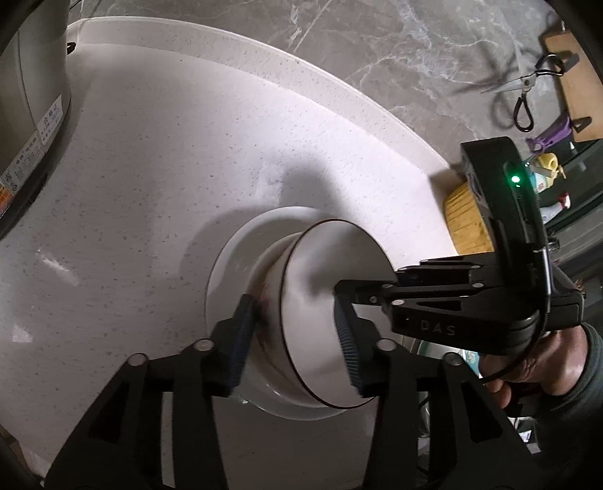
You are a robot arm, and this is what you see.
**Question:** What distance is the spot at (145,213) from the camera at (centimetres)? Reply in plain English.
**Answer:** The camera is separated from the spot at (145,213) by 20.0 centimeters.

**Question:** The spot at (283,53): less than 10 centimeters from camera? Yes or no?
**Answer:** No.

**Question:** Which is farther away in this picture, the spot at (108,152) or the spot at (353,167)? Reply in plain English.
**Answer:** Of the spot at (108,152) and the spot at (353,167), the one sitting further away is the spot at (353,167).

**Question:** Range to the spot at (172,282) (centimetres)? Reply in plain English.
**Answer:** From where the picture was taken, the spot at (172,282) is about 19.3 centimeters away.

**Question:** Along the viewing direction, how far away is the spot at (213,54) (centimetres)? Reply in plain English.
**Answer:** The spot at (213,54) appears at a camera distance of 32.8 centimeters.

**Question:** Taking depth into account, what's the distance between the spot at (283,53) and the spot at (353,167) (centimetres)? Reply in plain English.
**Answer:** The segment joining the spot at (283,53) and the spot at (353,167) has a length of 27.0 centimeters.

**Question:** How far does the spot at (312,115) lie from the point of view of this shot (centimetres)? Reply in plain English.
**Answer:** From the viewpoint of this photo, the spot at (312,115) is 39.9 centimeters away.

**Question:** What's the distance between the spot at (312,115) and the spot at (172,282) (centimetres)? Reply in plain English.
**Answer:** The spot at (312,115) and the spot at (172,282) are 37.6 centimeters apart.

